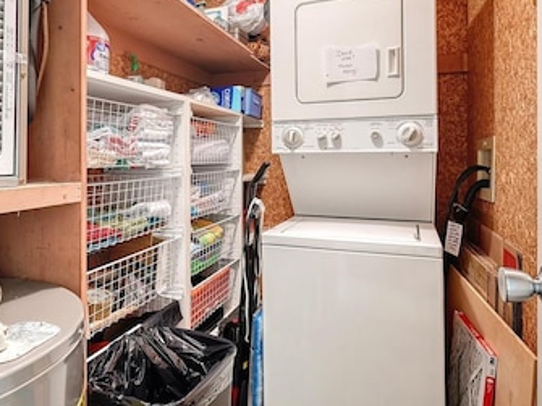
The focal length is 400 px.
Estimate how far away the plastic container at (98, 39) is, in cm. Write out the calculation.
Edge pixels: (93, 16), (93, 70)
Physical size ≈ 16.8 cm
Apparent size = 70 − 16 = 54 px
Depth = focal length × physical size / apparent size = 400 × 16.8 / 54 = 124.4 cm
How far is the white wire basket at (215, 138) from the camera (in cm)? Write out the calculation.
Edge pixels: (190, 141), (239, 141)
Physical size ≈ 25.1 cm
Apparent size = 239 − 190 = 49 px
Depth = focal length × physical size / apparent size = 400 × 25.1 / 49 = 204.9 cm
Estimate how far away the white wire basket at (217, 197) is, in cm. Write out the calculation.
Edge pixels: (190, 188), (236, 188)
Physical size ≈ 23.9 cm
Apparent size = 236 − 190 = 46 px
Depth = focal length × physical size / apparent size = 400 × 23.9 / 46 = 207.8 cm
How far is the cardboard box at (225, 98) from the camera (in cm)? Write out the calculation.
Edge pixels: (210, 92), (244, 92)
Physical size ≈ 18.7 cm
Apparent size = 244 − 210 = 34 px
Depth = focal length × physical size / apparent size = 400 × 18.7 / 34 = 220.0 cm
